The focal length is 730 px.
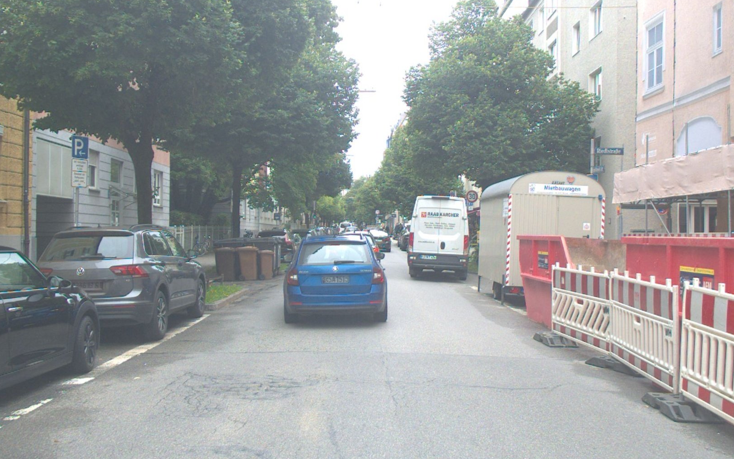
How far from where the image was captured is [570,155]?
30.6 m

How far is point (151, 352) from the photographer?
9594mm

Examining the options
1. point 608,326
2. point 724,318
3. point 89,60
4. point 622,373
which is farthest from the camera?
point 89,60

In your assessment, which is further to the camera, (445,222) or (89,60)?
(445,222)

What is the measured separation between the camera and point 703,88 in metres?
19.0

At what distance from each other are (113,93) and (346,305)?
296 inches

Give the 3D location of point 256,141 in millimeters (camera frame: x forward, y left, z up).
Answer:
(26226, 3972, 2996)

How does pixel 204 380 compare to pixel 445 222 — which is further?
pixel 445 222

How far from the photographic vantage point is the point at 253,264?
23952 millimetres

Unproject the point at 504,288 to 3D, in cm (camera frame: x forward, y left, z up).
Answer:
(1632, -303, -125)

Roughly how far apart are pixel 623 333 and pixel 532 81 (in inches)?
891

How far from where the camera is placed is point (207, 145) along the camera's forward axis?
25493 mm

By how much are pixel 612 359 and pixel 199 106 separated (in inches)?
493

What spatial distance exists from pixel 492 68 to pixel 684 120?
11244mm

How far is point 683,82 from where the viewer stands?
2017 cm

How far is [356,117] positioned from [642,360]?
21908 millimetres

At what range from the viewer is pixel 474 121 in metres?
28.3

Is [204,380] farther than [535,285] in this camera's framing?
No

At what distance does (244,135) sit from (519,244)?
12334mm

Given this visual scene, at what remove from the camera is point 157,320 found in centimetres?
1041

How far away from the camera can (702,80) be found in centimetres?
1903

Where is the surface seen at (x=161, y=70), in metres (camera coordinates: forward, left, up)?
(14.41, 4.08, 3.00)

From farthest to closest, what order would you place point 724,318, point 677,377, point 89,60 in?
point 89,60
point 677,377
point 724,318
